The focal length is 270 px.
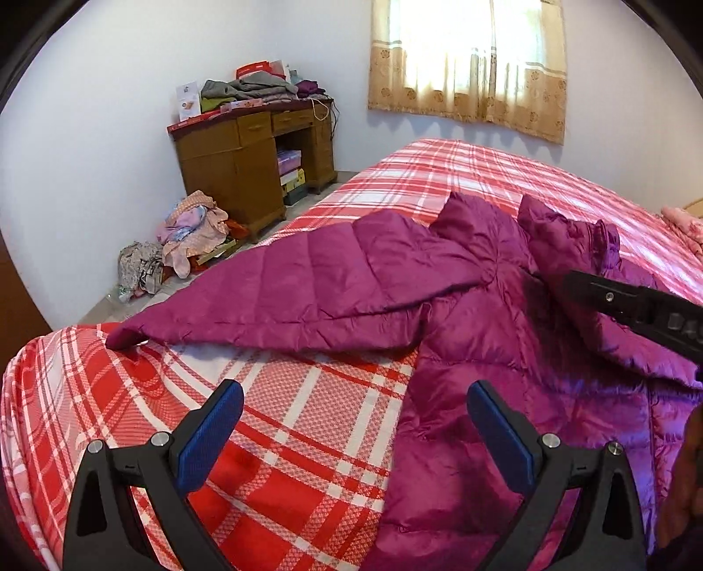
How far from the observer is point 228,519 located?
94mm

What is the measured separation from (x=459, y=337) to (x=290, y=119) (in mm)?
1766

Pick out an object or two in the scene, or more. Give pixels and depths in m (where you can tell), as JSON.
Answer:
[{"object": "curtained window", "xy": [470, 62]}, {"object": "wooden desk", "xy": [246, 171], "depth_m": 1.232}, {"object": "magenta quilted puffer jacket", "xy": [462, 308], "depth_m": 0.163}, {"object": "red plaid bed", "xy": [308, 422], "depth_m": 0.139}]

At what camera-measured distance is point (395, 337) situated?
0.545 ft

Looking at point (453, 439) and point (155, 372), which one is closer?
point (453, 439)

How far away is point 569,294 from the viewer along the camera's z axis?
0.128m

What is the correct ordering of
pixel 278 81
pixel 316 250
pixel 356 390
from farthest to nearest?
pixel 278 81, pixel 316 250, pixel 356 390

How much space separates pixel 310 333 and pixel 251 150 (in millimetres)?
1412

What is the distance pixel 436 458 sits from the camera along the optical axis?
0.350 ft

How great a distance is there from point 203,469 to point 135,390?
0.131 meters

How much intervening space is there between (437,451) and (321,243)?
0.194 meters

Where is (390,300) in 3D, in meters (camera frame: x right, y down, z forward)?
(0.025, -0.002, 0.178)

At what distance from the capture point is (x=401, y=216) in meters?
0.248

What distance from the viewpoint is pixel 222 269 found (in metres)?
0.240

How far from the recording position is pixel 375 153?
197.3 centimetres

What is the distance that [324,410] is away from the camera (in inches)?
5.70

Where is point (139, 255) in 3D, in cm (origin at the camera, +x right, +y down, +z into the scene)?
(-115.1, -25.1, 110.3)

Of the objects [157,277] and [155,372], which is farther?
[157,277]
